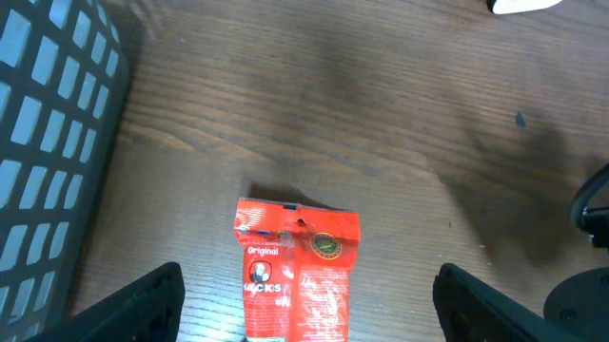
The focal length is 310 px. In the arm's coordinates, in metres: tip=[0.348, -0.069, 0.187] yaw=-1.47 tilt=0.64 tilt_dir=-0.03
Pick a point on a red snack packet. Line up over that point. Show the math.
Red snack packet: at (299, 238)
Spot straight below the gripper: (286, 247)
Error right in the picture ≈ 0.011 m
Error up in the picture ≈ 0.007 m
Picture right, in the arm's axes = (cos(yaw), sin(yaw)) = (cos(-1.47), sin(-1.47)) = (0.101, -0.995)
Picture up, in the arm's axes = (-sin(yaw), cos(yaw)) = (0.995, 0.101)
Move = error right × picture right + error up × picture up = 0.011 × (0.101, -0.995) + 0.007 × (0.995, 0.101) = (0.008, -0.010) m
New position = tip + move = (0.348, -0.069) + (0.008, -0.010) = (0.356, -0.079) m
Length of the move = √(0.008² + (-0.010)²) = 0.013 m
Lined up to begin with (within 0.02 m)? 0.013 < 0.02, so yes
